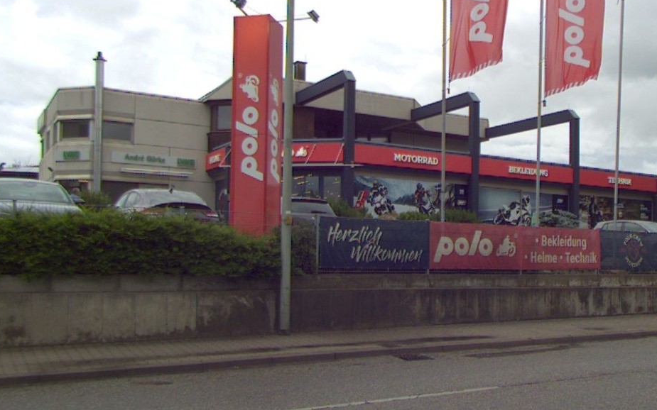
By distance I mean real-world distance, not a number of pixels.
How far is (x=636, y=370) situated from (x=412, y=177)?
25817 mm

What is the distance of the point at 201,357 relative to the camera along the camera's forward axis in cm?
970

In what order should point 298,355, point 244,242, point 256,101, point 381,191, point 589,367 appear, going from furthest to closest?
point 381,191 → point 256,101 → point 244,242 → point 298,355 → point 589,367

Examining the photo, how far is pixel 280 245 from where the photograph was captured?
40.6ft

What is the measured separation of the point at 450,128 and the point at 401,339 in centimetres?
3224

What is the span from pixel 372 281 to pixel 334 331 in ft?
5.47

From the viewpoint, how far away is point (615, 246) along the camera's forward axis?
16799 millimetres

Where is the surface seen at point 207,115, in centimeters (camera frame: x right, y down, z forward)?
(-619, -443, 3718)

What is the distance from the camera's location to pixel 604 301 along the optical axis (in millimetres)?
16368

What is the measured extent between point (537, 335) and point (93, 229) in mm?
7772

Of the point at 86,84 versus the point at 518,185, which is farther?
the point at 518,185

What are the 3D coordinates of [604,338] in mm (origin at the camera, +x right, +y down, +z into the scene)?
(5067, 2352, 12339)

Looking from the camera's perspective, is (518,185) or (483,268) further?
(518,185)

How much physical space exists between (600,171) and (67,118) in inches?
1183

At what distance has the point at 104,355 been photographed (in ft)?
36.8

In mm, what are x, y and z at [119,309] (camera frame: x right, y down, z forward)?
(-3291, 1609, 11430)

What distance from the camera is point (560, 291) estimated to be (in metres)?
15.7

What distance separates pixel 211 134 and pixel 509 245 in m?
23.7

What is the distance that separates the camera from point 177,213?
1178 cm

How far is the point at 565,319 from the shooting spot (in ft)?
47.0

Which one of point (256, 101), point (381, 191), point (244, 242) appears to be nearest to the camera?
point (244, 242)

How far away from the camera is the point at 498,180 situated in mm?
36381

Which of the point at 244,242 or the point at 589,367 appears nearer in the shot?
the point at 589,367
